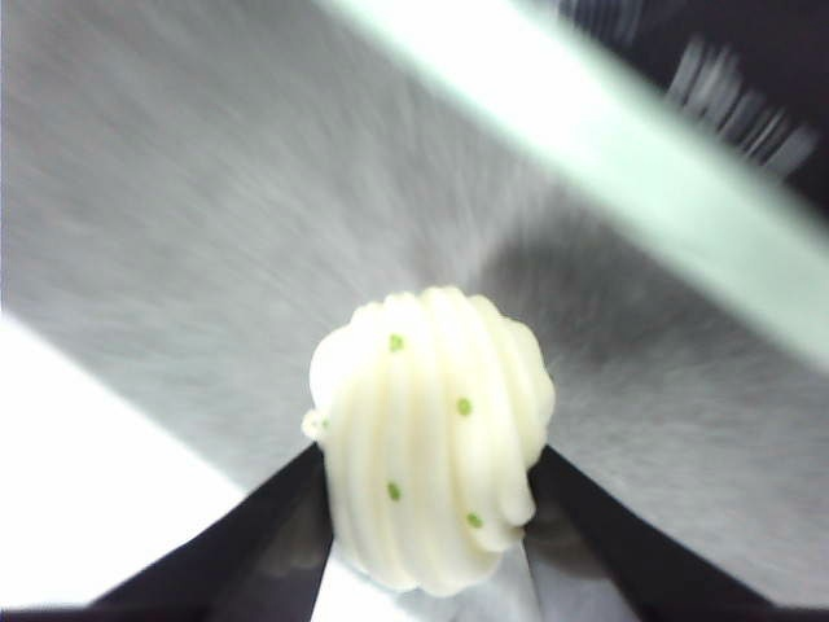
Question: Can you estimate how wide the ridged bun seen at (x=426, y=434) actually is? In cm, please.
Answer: 4

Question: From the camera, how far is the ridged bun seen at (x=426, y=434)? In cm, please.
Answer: 10

